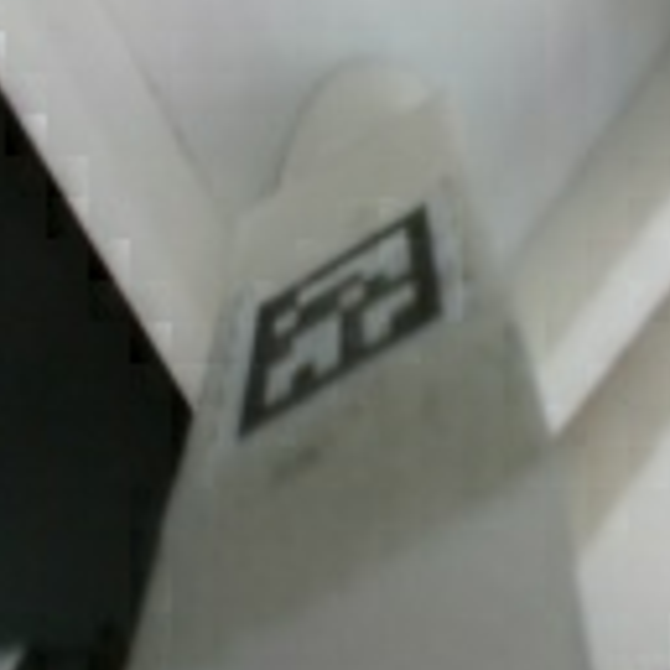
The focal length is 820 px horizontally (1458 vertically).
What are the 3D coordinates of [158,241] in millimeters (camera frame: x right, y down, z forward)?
(-25, -7, 117)

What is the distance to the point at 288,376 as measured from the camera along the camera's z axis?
79 millimetres

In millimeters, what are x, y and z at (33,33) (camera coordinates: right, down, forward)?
(-40, -23, 111)

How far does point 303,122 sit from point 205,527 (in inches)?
2.96

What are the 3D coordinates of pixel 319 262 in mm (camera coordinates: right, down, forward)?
(-2, -5, 95)

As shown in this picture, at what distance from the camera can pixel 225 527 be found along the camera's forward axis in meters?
0.07

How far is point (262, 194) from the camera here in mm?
141

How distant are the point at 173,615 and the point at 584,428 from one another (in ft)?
0.26

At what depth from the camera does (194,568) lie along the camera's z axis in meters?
0.07

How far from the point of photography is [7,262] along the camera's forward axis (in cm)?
14.7

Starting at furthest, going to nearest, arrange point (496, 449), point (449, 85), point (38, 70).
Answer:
point (449, 85) → point (38, 70) → point (496, 449)

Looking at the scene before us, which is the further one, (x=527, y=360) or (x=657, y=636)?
(x=657, y=636)

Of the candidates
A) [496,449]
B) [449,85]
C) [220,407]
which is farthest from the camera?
[449,85]

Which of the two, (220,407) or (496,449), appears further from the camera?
(220,407)

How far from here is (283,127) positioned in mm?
138

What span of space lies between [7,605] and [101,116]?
7.1 cm

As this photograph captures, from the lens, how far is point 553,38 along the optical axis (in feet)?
0.44

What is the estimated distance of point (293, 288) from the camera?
93 mm

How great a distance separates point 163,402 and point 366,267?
74 mm

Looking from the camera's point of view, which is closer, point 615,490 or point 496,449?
point 496,449

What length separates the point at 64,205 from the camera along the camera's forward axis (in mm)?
144

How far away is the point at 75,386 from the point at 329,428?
94 mm

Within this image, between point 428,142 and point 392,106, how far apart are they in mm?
35
